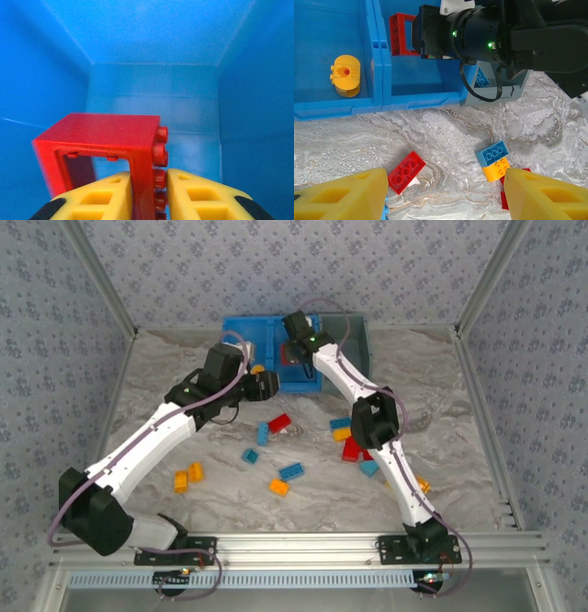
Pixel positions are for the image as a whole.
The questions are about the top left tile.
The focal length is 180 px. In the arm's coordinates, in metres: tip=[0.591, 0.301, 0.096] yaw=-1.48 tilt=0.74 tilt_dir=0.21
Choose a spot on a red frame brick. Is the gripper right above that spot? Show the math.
Red frame brick: pixel (99, 130)
Going straight down, the gripper lands at: (149, 177)
Gap right in the picture ≈ -0.020 m
Gap up in the picture ≈ 0.022 m
Picture right, in the arm's axes = (cos(yaw), sin(yaw)) = (cos(-1.48), sin(-1.48)) = (0.091, -0.996)
Picture up, in the arm's axes = (-sin(yaw), cos(yaw)) = (0.996, 0.091)
Move = gap right × picture right + gap up × picture up = -0.020 × (0.091, -0.996) + 0.022 × (0.996, 0.091) = (0.020, 0.022) m
New position = tip + move = (0.591, 0.301) + (0.020, 0.022) = (0.611, 0.323) m
Length of the move = √(0.020² + 0.022²) = 0.030 m
Lined up (within 0.02 m)? 0.030 ≥ 0.02, so no
